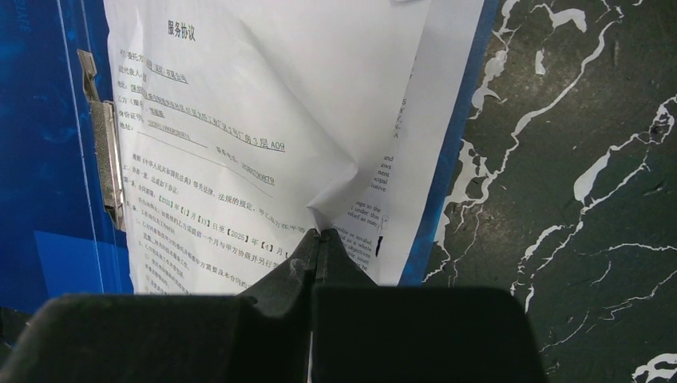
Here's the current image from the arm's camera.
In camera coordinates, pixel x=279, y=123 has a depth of 15 cm.
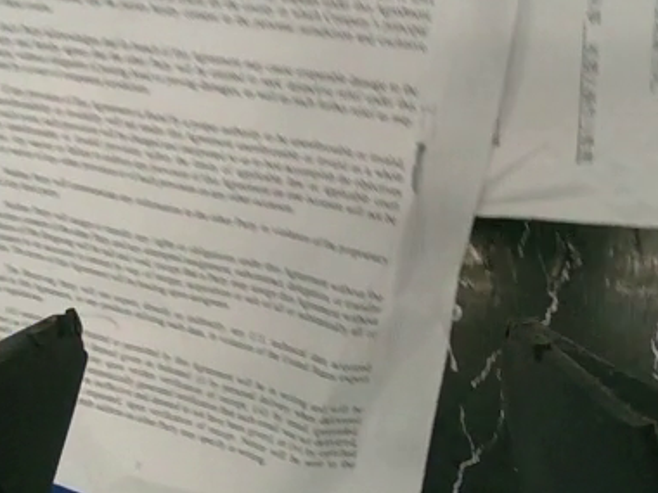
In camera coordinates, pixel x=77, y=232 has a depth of 27 cm.
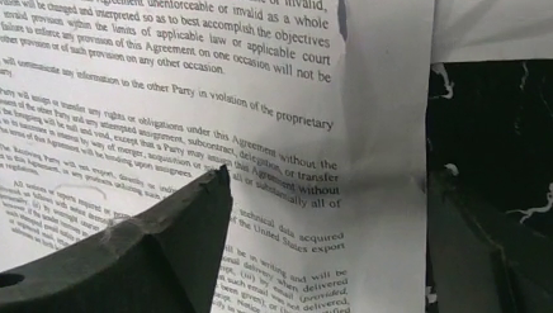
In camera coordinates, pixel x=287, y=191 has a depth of 17 cm.
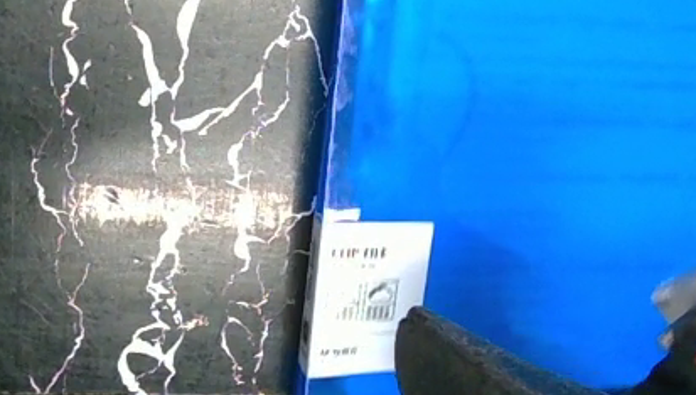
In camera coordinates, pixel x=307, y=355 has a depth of 34 cm.
